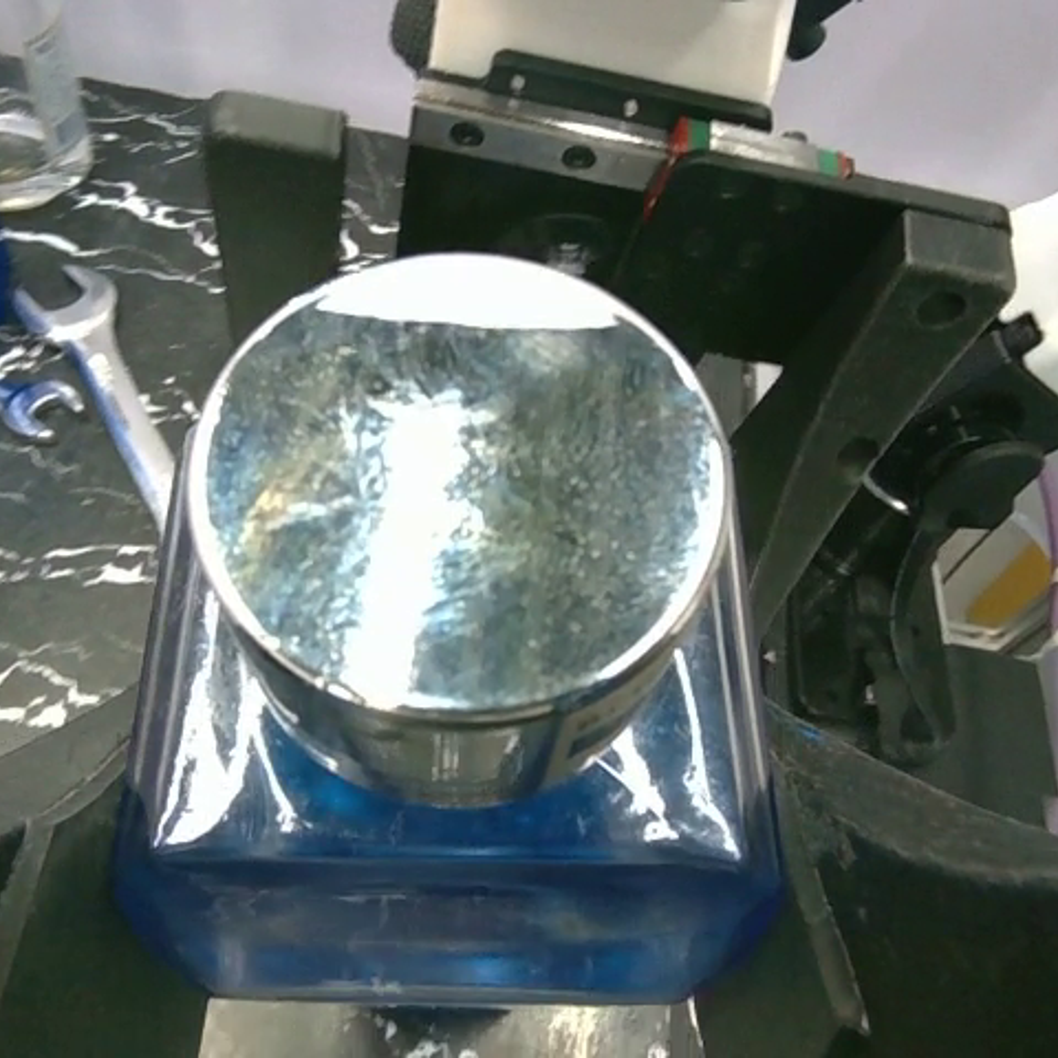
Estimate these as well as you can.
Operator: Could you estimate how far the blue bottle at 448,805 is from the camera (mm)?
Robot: Looks like 75 mm.
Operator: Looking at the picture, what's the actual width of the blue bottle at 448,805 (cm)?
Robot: Approximately 5.5 cm.
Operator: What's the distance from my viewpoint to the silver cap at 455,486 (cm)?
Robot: That's 6.7 cm.
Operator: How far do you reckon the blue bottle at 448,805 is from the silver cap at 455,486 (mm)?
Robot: Close to 26 mm.
